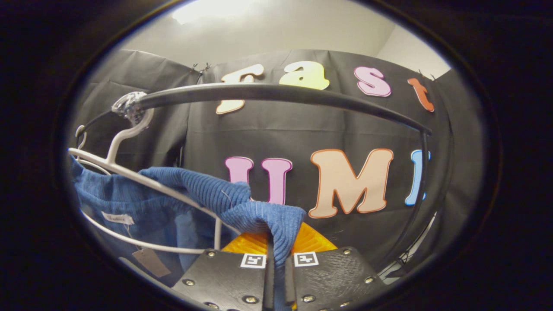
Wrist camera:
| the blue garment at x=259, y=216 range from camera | 9.5 cm. |
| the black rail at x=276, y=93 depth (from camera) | 10.7 cm. |
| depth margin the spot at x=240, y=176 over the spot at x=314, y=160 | 9.8 cm. |
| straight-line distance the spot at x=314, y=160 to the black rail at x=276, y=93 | 38.9 cm. |
